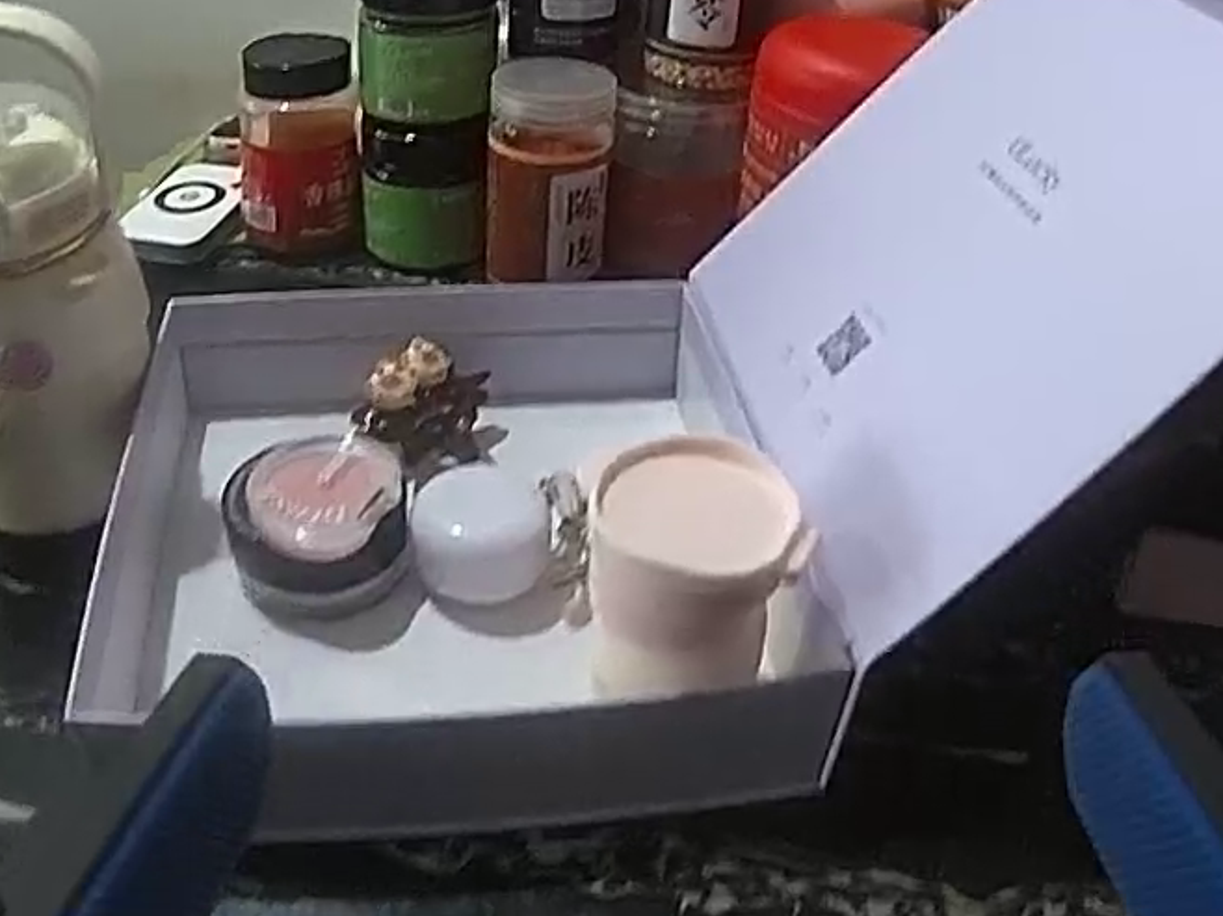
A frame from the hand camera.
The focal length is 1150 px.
(1) In the robot's view, is the pink lidded cup located at (x=688, y=582) narrower than 5 inches? True or false?
Solution: true
(2) Which way must the small white jar located at (x=502, y=536) move to reach the pink lidded cup located at (x=688, y=582), left or right?
Solution: right
(3) Consider the pink lidded cup located at (x=688, y=582). Is the black pink-topped jar located at (x=316, y=536) to its right or its left in the image?
Solution: left
